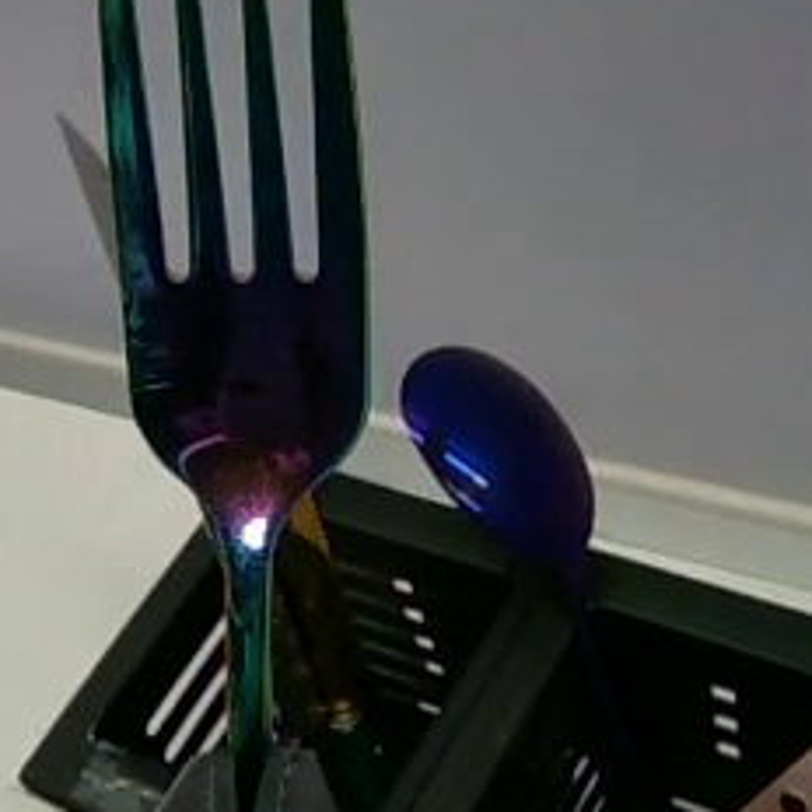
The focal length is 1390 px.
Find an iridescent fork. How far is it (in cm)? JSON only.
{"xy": [250, 369], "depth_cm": 13.6}
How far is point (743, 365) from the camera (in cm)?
43.1
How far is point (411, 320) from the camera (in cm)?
49.5
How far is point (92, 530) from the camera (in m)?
0.547
